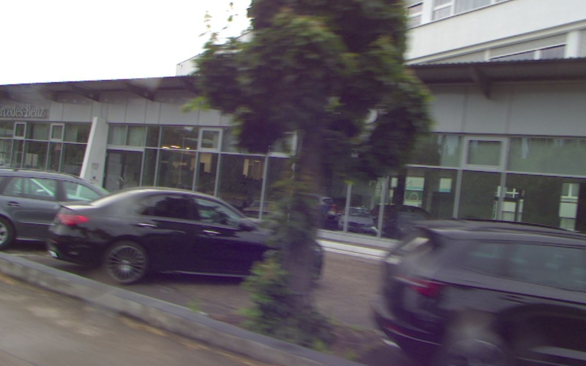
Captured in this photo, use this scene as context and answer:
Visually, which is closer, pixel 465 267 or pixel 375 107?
pixel 465 267

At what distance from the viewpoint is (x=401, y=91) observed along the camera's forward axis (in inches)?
247

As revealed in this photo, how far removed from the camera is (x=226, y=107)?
639 centimetres

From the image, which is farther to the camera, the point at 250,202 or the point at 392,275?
the point at 250,202

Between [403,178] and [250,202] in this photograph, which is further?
[250,202]

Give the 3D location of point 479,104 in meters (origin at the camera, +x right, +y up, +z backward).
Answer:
(5.18, 2.09, -15.06)

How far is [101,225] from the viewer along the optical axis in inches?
312

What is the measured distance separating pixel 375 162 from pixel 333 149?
531mm

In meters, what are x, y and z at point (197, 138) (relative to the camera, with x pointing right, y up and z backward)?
(-4.63, 2.09, -26.17)

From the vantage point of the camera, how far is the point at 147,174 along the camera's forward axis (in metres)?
26.9

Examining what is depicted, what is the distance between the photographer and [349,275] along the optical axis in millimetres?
11751

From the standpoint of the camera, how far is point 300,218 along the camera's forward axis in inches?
237

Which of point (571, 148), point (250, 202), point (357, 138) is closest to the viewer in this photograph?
point (357, 138)

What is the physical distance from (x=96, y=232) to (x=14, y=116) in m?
24.9

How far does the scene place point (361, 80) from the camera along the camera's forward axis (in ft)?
18.6

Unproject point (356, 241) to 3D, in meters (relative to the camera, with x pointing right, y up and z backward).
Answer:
(2.01, -1.78, -16.92)

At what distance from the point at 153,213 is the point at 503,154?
33.6 ft

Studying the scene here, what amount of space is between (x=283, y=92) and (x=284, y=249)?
190 centimetres

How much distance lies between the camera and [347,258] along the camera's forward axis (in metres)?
15.1

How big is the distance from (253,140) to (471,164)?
33.5ft

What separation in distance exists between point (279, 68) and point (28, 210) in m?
6.61

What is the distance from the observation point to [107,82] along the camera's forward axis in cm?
2237

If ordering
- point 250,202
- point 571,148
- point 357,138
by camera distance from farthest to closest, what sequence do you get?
point 250,202 > point 571,148 > point 357,138
